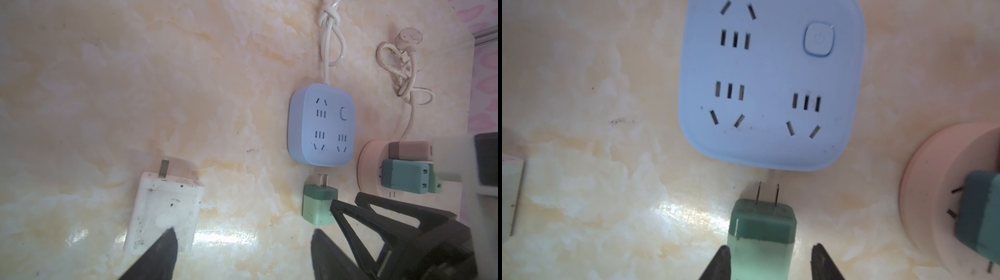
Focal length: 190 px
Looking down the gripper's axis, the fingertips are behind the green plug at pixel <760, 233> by two centimetres.
